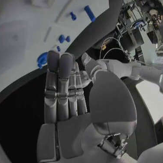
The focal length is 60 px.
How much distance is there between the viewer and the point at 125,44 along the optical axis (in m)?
0.894

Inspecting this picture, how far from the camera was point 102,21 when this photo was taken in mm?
247

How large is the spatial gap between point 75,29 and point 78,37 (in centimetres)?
9.0

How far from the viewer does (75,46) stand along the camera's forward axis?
1.306ft

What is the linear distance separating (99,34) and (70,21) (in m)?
0.394

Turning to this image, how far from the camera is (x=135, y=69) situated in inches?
11.69

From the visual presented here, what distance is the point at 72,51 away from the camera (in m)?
0.454

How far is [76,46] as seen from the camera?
403 millimetres

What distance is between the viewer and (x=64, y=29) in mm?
171

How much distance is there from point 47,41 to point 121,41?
135.3 cm

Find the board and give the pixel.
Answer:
(10, 41)

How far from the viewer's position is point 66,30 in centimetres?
18.0

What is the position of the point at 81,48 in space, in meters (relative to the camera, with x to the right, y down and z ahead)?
(-0.001, -0.252, 0.522)

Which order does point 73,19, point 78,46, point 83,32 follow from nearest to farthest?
point 73,19
point 83,32
point 78,46

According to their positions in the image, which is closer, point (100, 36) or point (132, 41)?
point (100, 36)

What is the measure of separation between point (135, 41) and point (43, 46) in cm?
142.5

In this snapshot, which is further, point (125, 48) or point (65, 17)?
point (125, 48)

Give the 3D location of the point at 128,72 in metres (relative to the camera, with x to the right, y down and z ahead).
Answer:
(0.318, -0.046, 0.319)
